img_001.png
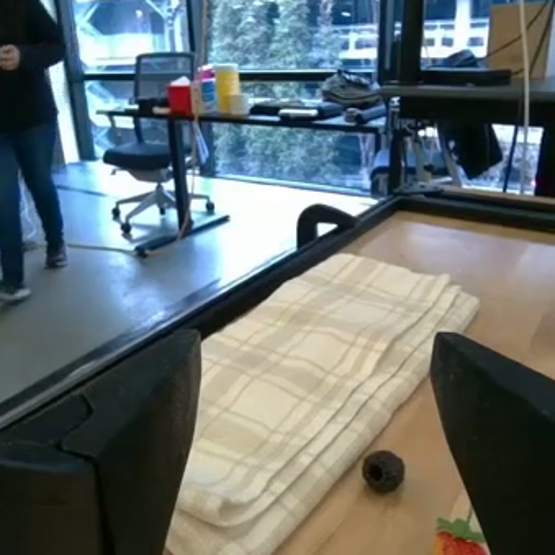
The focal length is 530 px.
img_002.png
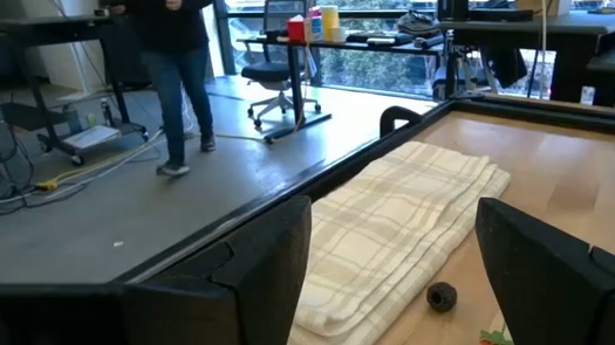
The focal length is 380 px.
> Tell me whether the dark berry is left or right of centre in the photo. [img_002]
right
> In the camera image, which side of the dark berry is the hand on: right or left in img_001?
left
